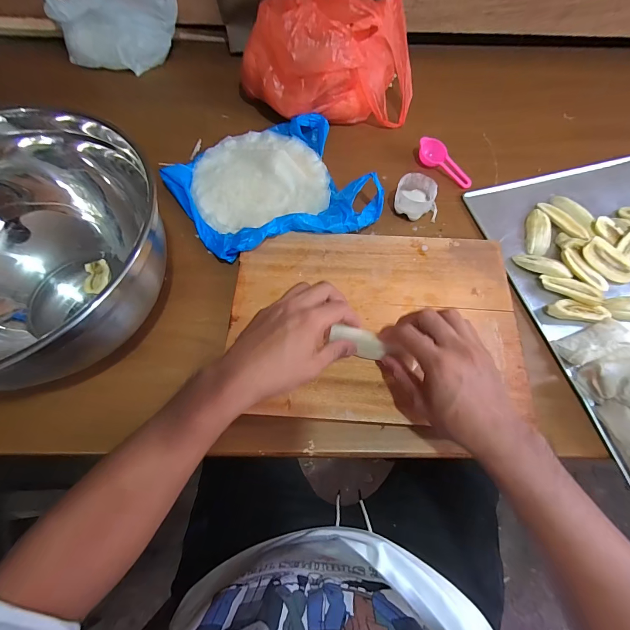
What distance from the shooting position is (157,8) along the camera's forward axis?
60.0 centimetres

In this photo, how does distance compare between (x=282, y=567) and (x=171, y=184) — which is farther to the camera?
(x=171, y=184)

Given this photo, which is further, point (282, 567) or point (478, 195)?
point (478, 195)

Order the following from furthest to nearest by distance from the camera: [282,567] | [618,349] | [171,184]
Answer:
[171,184] > [618,349] > [282,567]

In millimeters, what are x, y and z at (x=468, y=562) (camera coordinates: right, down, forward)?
(209, 338, 456)

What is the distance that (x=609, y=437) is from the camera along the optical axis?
14.72 inches

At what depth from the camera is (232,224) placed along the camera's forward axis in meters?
0.490

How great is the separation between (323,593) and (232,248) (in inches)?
15.75

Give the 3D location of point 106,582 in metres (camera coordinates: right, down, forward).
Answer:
(-0.174, 0.223, 0.279)

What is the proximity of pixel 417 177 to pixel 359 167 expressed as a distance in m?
0.111

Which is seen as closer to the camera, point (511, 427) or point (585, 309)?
point (511, 427)

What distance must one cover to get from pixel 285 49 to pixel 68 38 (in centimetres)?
48.5

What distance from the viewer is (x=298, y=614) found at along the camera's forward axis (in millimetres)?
297

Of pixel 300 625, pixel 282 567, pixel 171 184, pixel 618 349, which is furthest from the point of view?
pixel 171 184

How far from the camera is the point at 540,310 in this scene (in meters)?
0.448

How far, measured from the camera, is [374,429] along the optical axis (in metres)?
0.383

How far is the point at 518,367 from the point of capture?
0.393m

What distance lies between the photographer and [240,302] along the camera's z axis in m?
0.426

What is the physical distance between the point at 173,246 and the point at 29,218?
0.157 meters

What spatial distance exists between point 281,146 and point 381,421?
1.517 ft

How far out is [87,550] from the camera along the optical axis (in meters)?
0.267

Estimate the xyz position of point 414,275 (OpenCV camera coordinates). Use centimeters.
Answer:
(13.1, -5.3, 44.3)

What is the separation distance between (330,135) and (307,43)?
0.136m
